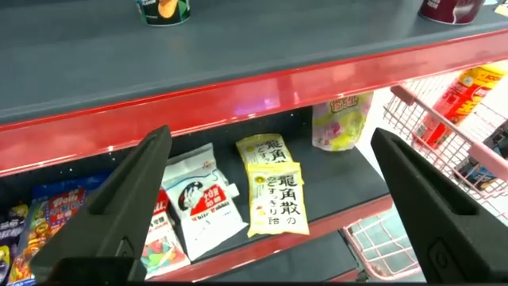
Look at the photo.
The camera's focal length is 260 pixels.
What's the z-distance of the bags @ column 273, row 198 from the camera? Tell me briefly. In camera coordinates, the bags @ column 273, row 198 has a depth of 60.5 centimeters.
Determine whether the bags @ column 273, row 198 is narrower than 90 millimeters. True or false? False.
